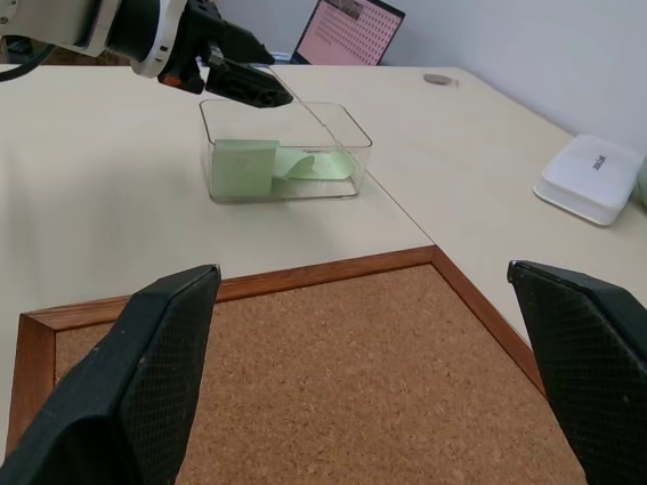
the spot at 575,126 range from camera (cm) = 69
the spot at 368,322 observed depth (cm) = 29
the spot at 612,379 camera range (cm) = 7
camera-nearest of the spot at 31,265 and the spot at 595,483 = spot at 595,483
the spot at 232,74 depth (from camera) (cm) = 35
the spot at 612,379 ↔ the spot at 595,483 distance (cm) = 2
the spot at 377,167 depth value (cm) = 49
